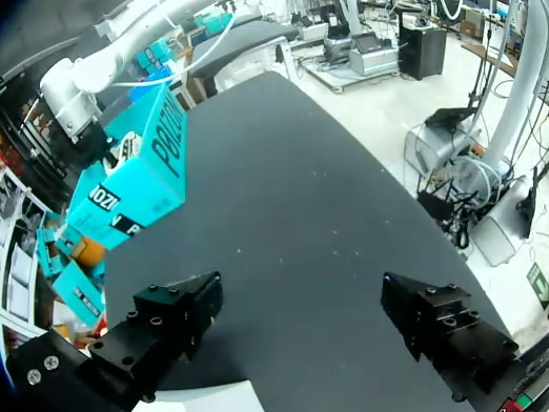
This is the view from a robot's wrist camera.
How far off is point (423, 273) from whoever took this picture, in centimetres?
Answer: That's 24.0 cm.
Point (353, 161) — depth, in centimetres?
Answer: Estimated at 37.2 cm.
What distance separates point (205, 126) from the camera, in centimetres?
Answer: Roughly 59.2 cm from the viewpoint.
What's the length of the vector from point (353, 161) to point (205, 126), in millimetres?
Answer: Estimated: 433 mm.
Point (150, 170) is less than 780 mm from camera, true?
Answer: Yes
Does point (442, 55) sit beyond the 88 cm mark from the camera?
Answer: Yes
